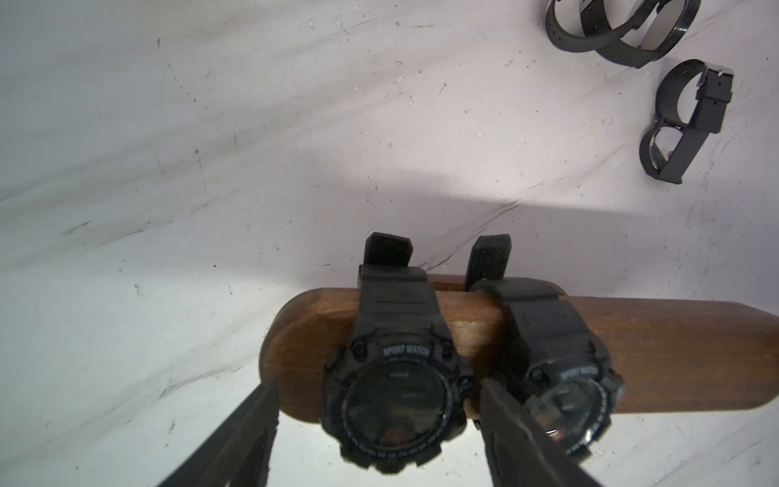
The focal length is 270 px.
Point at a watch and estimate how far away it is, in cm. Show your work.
Position in the image: (396, 400)
Edges: (346, 343), (472, 371)
Apparent span = √((472 − 346)² + (371 − 343)²) = 129 px
True span ≈ 4.3 cm
Depth = focal length × true span ÷ apparent span = 270 × 4.3 ÷ 129 = 9.0 cm
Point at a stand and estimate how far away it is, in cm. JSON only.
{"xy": [674, 358], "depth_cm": 12.3}
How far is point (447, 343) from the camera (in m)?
0.09
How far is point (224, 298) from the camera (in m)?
0.17
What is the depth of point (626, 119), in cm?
22.2
